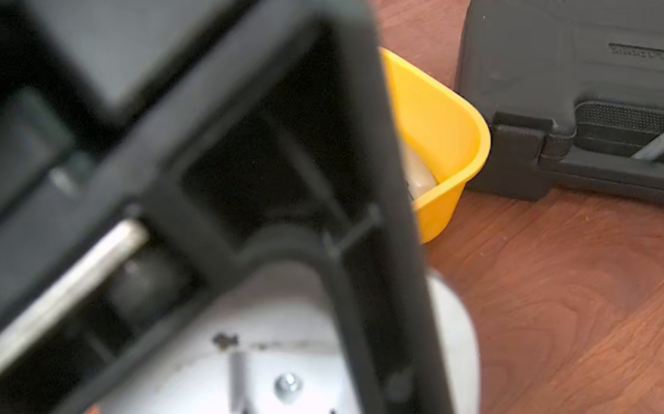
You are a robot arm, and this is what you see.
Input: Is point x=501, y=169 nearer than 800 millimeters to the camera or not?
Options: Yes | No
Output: Yes
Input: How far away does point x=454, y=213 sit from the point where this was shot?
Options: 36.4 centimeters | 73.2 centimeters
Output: 36.4 centimeters
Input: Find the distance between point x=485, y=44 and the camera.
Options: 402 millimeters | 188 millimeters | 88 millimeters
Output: 402 millimeters
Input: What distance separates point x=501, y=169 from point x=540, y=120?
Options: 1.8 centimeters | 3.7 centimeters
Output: 3.7 centimeters
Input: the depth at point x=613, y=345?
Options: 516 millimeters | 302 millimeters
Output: 302 millimeters
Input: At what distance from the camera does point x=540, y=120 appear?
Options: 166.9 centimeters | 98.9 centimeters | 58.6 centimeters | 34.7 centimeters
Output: 34.7 centimeters
